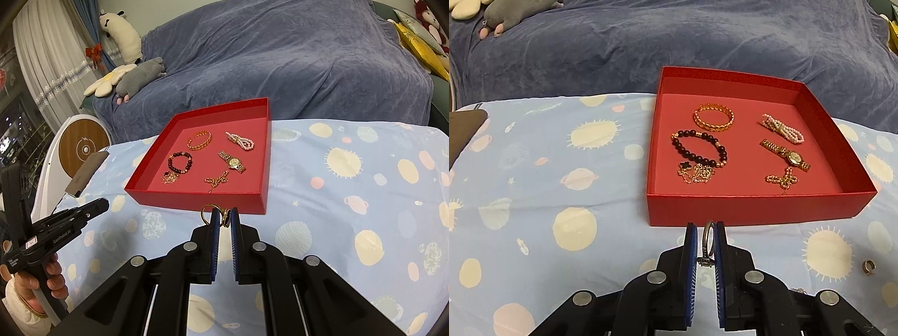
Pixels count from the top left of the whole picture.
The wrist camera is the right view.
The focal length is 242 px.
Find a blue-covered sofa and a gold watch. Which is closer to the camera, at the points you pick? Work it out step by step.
Blue-covered sofa: at (687, 7), depth ≈ 84.7 cm
Gold watch: at (785, 155), depth ≈ 30.1 cm
Comparison: 30.1 < 84.7
Answer: gold watch
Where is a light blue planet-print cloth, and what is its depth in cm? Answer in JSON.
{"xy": [551, 221], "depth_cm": 19.4}
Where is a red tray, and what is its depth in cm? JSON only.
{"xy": [744, 206], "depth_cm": 20.3}
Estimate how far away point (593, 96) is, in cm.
33.0
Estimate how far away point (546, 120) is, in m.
0.285
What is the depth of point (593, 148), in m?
0.267
